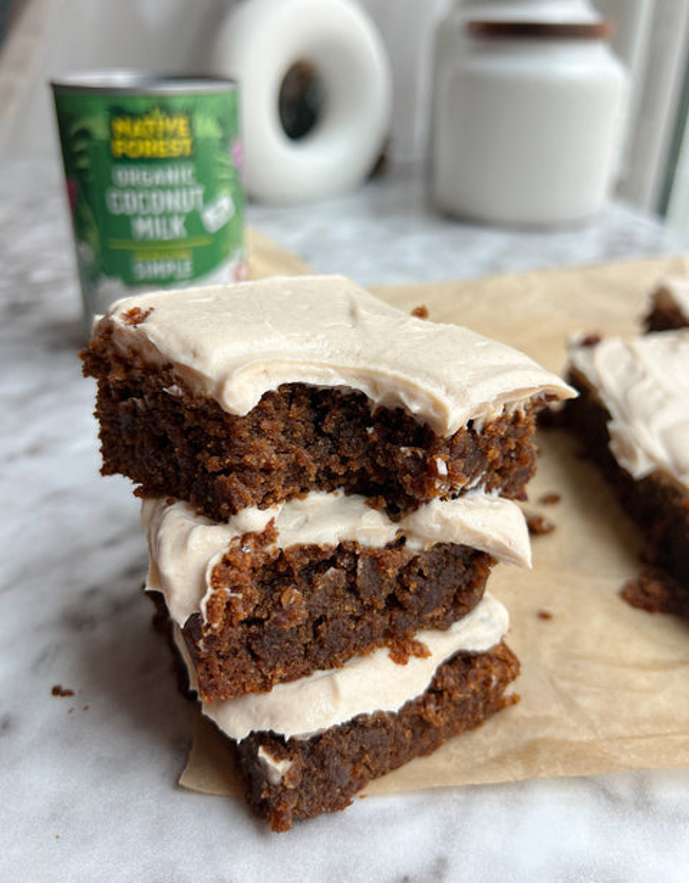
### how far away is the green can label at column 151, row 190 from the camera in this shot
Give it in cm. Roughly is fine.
49 cm

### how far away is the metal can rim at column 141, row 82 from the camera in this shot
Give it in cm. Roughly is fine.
50 cm

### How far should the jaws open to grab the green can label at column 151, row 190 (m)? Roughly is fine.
0.08 m

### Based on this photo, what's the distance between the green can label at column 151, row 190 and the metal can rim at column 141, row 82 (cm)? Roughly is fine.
5 cm

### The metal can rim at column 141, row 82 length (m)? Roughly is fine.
0.08 m

